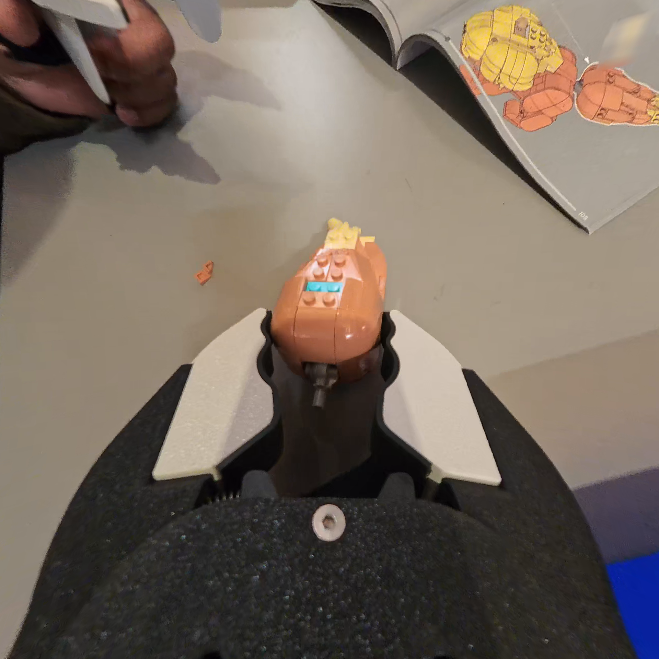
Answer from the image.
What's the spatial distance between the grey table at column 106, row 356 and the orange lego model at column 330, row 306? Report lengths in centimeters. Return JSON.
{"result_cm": 15.7}
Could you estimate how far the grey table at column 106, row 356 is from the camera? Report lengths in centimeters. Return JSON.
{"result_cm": 17.4}
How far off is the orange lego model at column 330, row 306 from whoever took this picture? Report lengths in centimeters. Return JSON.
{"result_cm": 10.7}
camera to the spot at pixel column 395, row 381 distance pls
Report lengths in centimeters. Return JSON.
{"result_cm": 8.7}
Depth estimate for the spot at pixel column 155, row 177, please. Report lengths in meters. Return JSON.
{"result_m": 0.208}
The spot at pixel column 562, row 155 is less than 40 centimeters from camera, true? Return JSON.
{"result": true}
